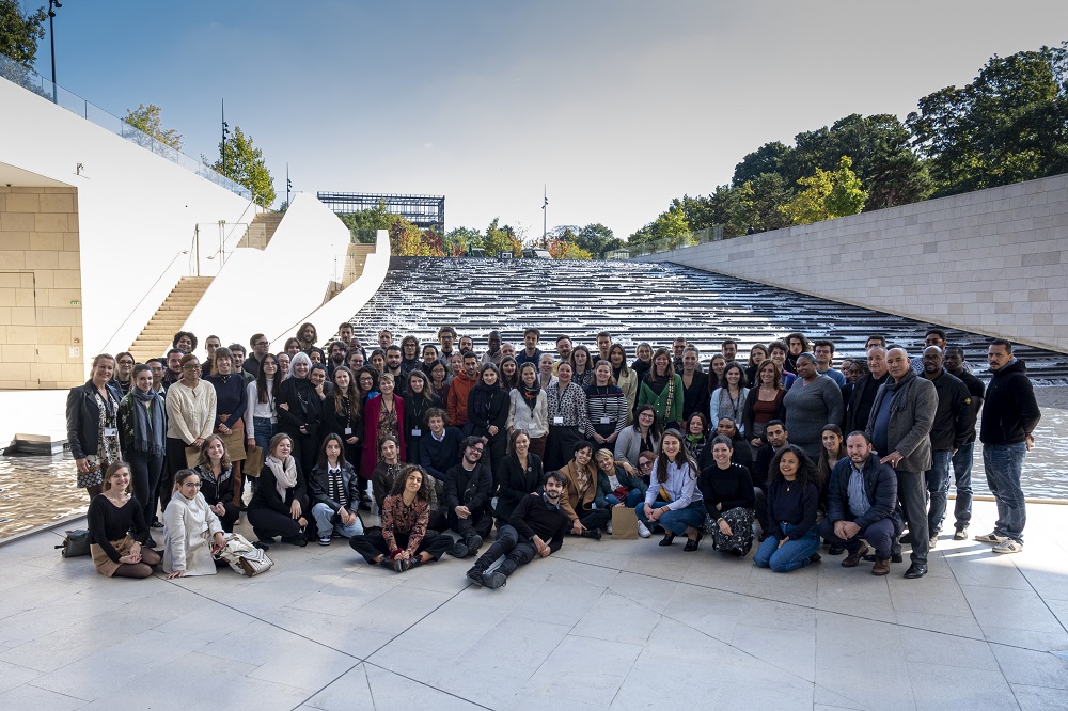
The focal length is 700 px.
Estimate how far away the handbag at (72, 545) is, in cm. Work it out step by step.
Opposite edges: (55, 545), (90, 545)
Actual size ≈ 25.4 cm
Size in pixels = 90 - 55 = 35 px
Distance from the camera = focal length * actual size / size in pixels = 700 * 25.4 / 35 = 508.0 cm
